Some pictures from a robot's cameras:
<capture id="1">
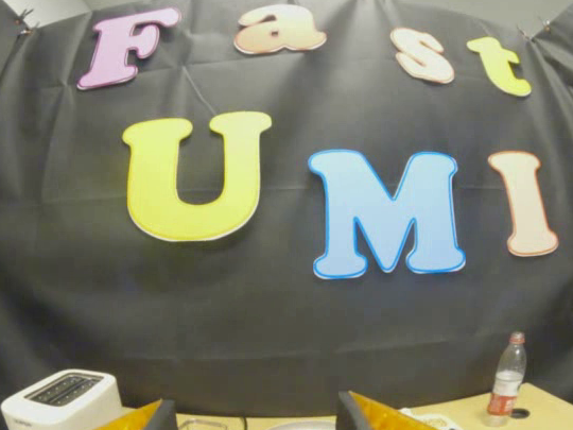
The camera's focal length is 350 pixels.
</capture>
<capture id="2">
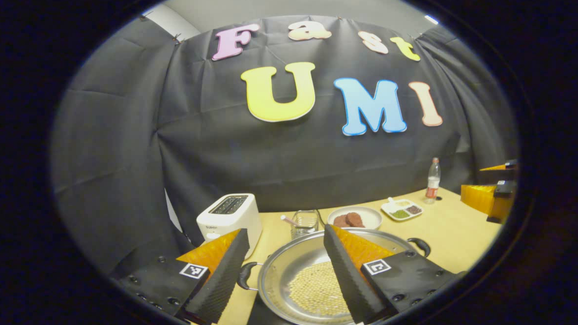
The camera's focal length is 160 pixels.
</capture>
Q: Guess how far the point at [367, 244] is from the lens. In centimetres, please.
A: 9.4
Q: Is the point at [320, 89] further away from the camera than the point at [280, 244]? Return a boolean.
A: True
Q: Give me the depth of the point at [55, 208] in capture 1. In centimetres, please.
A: 71.0
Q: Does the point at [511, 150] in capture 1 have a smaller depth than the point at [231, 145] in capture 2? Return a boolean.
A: False
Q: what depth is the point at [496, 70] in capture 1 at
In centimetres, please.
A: 91.2
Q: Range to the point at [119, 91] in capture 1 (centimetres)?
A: 80.5
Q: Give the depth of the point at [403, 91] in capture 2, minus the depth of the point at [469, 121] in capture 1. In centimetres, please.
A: -21.5
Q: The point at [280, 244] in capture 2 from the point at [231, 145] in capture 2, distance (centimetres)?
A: 51.8
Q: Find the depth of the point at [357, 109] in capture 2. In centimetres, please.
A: 66.1
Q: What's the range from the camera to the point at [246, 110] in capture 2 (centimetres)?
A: 66.6
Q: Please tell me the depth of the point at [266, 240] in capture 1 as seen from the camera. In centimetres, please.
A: 73.9
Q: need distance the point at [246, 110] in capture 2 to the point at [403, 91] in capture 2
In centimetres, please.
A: 87.8
